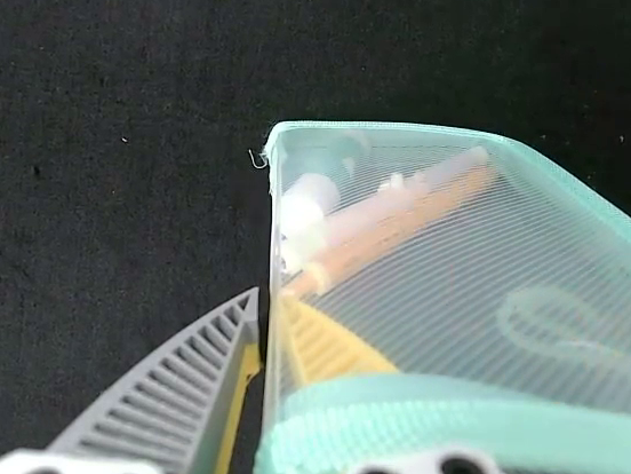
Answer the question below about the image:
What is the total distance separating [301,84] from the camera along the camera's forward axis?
0.233 meters

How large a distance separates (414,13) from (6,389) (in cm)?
26.4

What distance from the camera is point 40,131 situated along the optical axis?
23.1 cm

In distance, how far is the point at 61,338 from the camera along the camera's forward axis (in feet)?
0.822

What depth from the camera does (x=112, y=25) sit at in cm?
22.3

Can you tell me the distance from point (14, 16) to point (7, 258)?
0.109 meters

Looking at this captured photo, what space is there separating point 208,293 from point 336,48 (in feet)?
0.423

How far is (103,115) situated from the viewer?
0.231 m

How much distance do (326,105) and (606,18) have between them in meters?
0.130

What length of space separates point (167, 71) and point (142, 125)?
0.027m

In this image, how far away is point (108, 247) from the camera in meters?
0.243

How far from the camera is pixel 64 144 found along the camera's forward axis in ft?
0.763

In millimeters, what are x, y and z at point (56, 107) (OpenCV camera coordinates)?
(-117, -59, 229)

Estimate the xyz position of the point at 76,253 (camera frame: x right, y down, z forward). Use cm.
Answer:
(-11.4, 0.8, 24.3)

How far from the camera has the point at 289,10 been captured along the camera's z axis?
226 millimetres

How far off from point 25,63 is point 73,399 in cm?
16.1

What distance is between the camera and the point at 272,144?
0.237 m

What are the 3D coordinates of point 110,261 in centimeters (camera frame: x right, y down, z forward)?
(-9.8, 1.2, 24.5)
